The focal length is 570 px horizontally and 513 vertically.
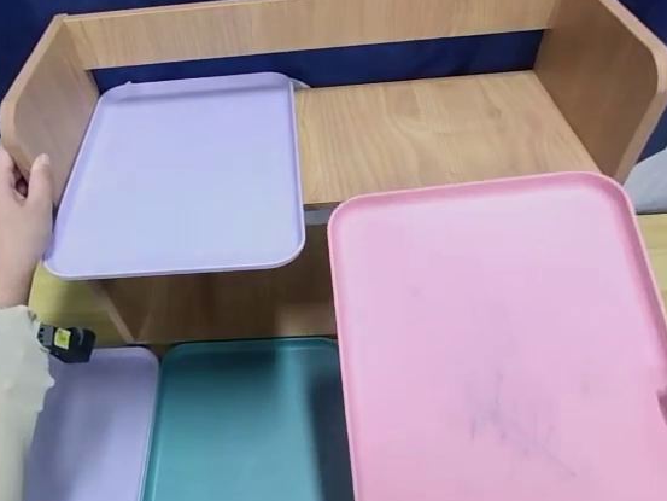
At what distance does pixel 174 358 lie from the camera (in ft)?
2.204

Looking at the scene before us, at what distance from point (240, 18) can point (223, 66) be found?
7.5cm

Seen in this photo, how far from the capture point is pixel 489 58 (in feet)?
2.017

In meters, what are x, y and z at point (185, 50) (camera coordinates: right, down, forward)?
(-0.151, -0.228, 0.553)

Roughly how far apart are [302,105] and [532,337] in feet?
1.119

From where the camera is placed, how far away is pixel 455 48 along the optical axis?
1.974 feet

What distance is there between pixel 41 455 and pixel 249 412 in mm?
226

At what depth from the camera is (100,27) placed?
52.2cm

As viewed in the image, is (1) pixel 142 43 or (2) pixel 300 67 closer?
(1) pixel 142 43

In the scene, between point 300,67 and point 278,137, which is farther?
point 300,67

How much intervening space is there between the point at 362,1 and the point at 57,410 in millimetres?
582

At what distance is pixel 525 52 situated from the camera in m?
0.614

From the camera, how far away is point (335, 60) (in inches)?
23.72

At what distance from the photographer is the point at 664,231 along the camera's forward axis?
2.617ft

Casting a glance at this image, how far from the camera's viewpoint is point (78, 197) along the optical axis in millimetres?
490

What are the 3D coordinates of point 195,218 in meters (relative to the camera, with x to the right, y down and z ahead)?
(-0.117, -0.030, 0.470)

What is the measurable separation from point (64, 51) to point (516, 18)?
43.7 cm

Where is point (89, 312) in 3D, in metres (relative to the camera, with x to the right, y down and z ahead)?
(-0.333, 0.095, 0.745)

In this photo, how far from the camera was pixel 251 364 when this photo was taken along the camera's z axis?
67.5 centimetres

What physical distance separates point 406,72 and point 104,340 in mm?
521
